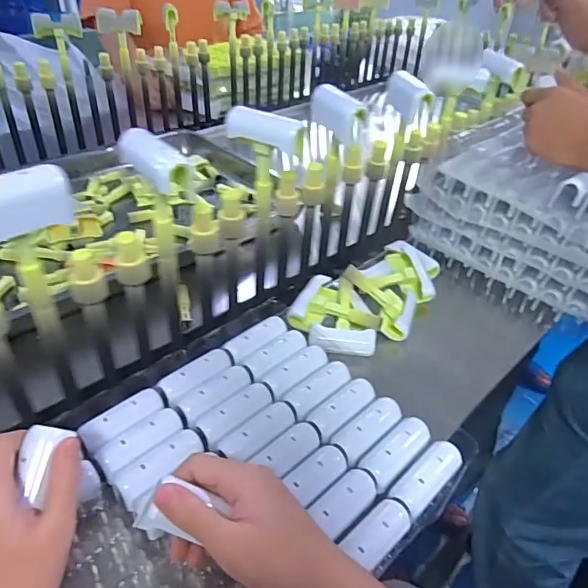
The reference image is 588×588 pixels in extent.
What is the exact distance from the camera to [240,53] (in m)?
1.130

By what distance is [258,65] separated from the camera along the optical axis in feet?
3.877

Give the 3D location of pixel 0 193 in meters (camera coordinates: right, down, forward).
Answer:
(-0.194, -0.066, 0.325)

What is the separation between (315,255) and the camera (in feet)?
2.090

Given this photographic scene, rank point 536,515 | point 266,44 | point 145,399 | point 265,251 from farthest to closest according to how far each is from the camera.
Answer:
point 266,44
point 536,515
point 265,251
point 145,399

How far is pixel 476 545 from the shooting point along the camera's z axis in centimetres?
92.8

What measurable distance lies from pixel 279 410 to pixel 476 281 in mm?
388

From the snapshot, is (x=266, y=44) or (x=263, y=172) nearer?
(x=263, y=172)

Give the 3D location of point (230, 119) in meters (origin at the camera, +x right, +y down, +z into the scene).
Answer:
(-0.060, -0.164, 0.464)

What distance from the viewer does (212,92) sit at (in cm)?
117.0

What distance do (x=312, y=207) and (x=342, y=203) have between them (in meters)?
0.055

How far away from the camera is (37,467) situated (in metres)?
0.337

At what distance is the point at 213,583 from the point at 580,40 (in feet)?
2.747

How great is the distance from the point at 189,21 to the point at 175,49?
1.642 feet

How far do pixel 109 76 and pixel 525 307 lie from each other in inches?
33.32

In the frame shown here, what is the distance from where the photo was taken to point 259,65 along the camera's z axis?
1.188 meters

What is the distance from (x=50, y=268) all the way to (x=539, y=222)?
54.3 centimetres

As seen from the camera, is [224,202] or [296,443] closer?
[296,443]

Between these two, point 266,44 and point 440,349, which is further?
point 266,44

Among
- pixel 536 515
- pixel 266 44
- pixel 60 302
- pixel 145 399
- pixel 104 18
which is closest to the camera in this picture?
pixel 60 302

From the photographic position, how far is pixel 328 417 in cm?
46.5

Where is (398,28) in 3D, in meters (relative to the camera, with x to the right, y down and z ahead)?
(0.305, -0.773, 1.436)

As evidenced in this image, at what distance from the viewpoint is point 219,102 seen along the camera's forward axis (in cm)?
118.5
